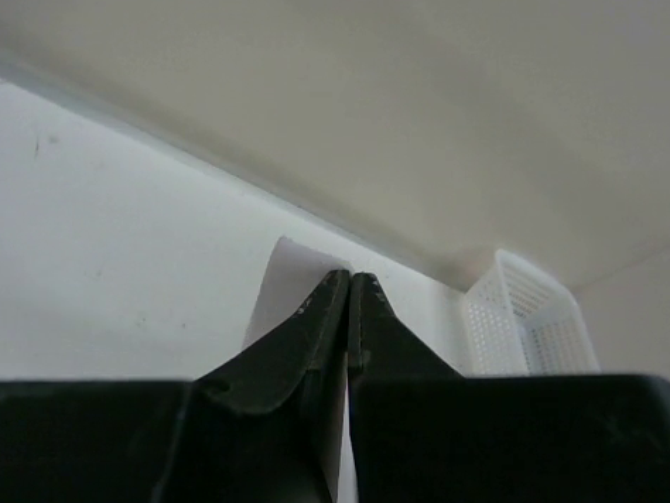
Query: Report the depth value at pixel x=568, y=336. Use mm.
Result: 951 mm
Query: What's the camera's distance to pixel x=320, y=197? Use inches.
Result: 29.3 in
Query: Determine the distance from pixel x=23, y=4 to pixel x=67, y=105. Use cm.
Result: 10.2 cm
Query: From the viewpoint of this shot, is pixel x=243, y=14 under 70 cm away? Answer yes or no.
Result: Yes
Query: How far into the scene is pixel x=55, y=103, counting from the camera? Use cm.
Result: 56.5 cm
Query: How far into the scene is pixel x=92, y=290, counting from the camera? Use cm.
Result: 50.5 cm
